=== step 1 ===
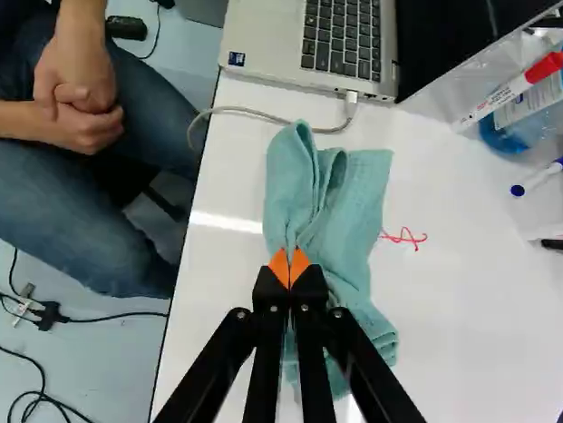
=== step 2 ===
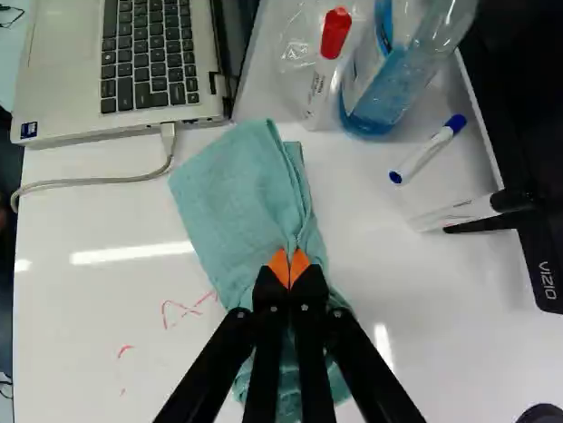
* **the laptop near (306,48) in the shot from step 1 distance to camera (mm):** 273
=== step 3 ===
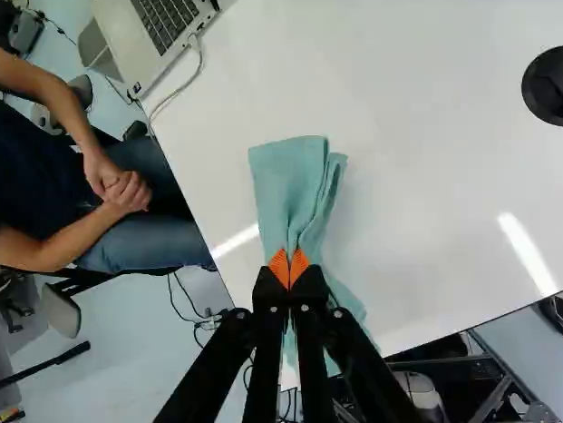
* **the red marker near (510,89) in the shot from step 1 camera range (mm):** 217
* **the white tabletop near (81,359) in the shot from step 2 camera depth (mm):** 192
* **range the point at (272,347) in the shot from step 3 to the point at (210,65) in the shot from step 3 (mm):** 438
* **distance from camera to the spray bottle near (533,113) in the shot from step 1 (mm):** 231
